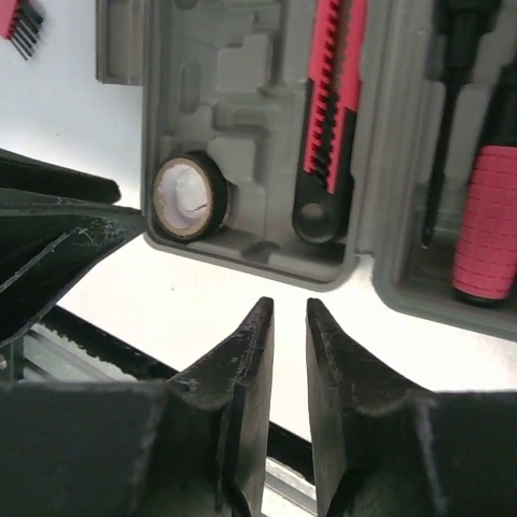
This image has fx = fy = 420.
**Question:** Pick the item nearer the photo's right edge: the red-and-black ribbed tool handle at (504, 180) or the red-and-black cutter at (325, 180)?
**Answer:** The red-and-black ribbed tool handle.

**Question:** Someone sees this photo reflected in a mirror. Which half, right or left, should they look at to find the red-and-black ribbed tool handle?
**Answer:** Left.

